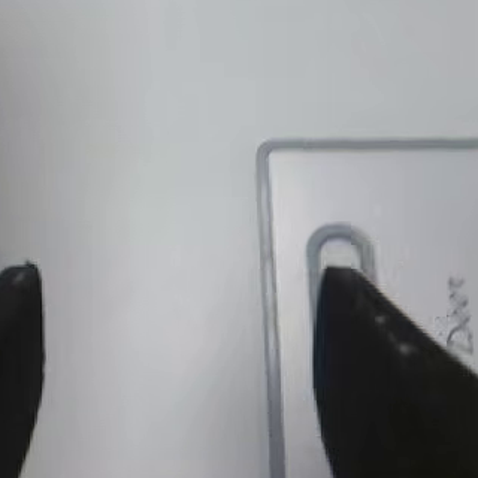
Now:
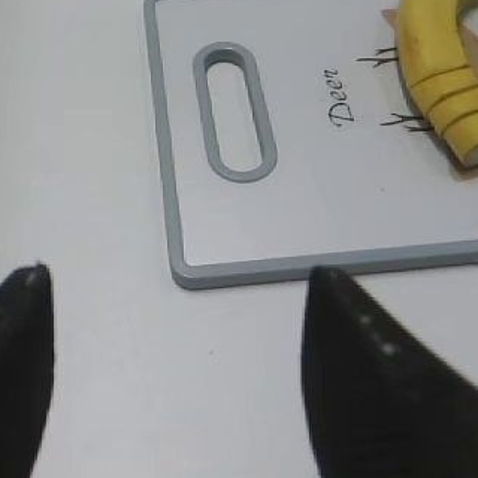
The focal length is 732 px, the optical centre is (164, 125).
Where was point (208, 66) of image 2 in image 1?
[322, 254]
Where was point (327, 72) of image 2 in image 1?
[453, 282]
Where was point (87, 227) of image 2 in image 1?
[191, 453]
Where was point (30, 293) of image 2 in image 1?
on the gripper
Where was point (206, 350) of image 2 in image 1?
out of view
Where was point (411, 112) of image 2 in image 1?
out of view
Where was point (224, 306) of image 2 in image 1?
out of view
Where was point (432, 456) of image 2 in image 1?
on the gripper
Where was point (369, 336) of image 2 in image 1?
on the gripper
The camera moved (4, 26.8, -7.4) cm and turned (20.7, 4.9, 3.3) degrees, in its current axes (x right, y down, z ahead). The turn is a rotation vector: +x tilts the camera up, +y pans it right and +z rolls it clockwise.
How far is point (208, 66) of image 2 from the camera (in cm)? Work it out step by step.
In image 1: (322, 254)
Lens distortion: small
With the camera's turn undone = (322, 254) rotated by (-20.7, -4.9, -3.3) degrees = (291, 545)
Shift in y = 545 - 66 = 479 px
Pixels from centre = 545 - 125 = 420 px
Depth = (focal length * move down - pixels from centre * move ahead) / shift = (732 * 26.8 - 420 * (-7.4)) / 479 = (19617.6 - (-3108)) / 479 = 22725.6 / 479 = 47.4 cm
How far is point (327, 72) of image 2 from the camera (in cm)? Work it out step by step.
In image 1: (453, 282)
Lens distortion: small
With the camera's turn undone = (453, 282) rotated by (-20.7, -4.9, -3.3) degrees = (438, 567)
Shift in y = 567 - 72 = 495 px
Pixels from centre = 567 - 125 = 442 px
Depth = (focal length * move down - pixels from centre * move ahead) / shift = (732 * 26.8 - 442 * (-7.4)) / 495 = (19617.6 - (-3270.8)) / 495 = 22888.4 / 495 = 46.2 cm
